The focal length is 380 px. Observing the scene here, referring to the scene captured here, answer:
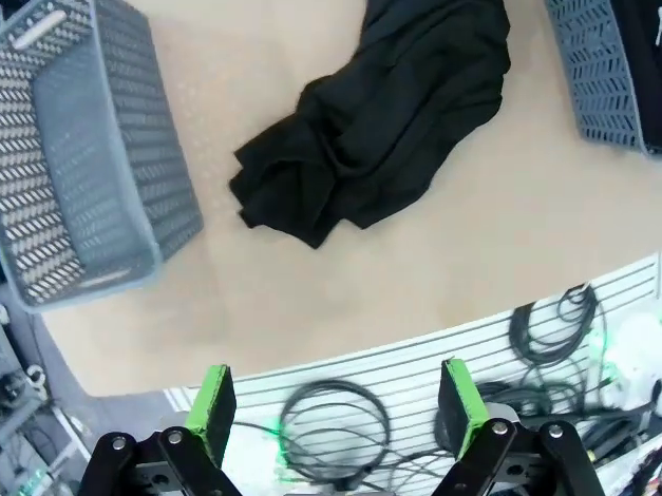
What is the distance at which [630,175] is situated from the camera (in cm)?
36.8

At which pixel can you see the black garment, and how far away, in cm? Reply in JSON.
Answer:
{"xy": [381, 126], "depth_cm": 31.7}

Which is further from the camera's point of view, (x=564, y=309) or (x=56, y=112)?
(x=564, y=309)

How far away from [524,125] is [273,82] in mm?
272

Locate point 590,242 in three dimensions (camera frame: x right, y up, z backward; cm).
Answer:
(32.0, 0.8, -39.6)

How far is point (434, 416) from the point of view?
650mm

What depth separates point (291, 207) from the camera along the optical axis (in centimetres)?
38.4

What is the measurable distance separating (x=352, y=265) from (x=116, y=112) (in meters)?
0.28

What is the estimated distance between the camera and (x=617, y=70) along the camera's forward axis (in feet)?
0.80

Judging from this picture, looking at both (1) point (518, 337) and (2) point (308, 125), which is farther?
(1) point (518, 337)

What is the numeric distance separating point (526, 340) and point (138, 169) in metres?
0.62

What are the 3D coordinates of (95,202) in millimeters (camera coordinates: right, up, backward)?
(-294, 58, -414)

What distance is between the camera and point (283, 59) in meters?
0.36

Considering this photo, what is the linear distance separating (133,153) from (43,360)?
6.566 ft

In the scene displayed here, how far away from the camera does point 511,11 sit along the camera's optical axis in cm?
32.8

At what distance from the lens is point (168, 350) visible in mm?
473

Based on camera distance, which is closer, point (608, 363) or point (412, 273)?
point (412, 273)

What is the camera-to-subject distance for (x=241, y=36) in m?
0.35
